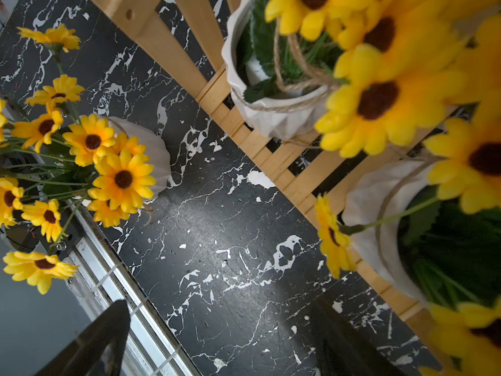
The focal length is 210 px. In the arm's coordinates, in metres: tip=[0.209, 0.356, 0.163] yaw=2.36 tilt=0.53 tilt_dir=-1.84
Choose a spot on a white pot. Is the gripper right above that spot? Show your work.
White pot: at (284, 124)
Where the gripper would land: (257, 236)
Error right in the image ~ 0.027 m
Error up in the image ~ 0.096 m
Image right, in the arm's axes = (cos(yaw), sin(yaw)) = (cos(2.36), sin(2.36)) = (-0.710, 0.704)
Image up, in the arm's axes = (-sin(yaw), cos(yaw)) = (-0.704, -0.710)
Move = error right * image right + error up * image up = 0.027 * (-0.710, 0.704) + 0.096 * (-0.704, -0.710) = (-0.087, -0.049) m
New position = tip + move = (0.209, 0.356) + (-0.087, -0.049) = (0.122, 0.307) m
Distance to move = sqrt((-0.087)**2 + (-0.049)**2) = 0.100 m
Lined up (within 0.02 m)? 0.100 >= 0.02, so no
